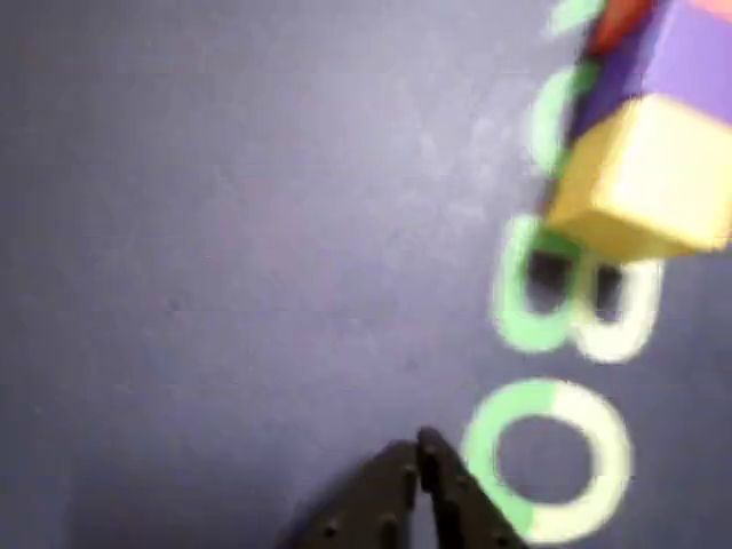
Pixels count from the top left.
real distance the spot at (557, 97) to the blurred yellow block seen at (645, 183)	3.9 centimeters
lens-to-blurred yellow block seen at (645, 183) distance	8.7 centimeters
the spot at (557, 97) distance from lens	11.1 centimeters
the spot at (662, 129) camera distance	8.8 centimeters
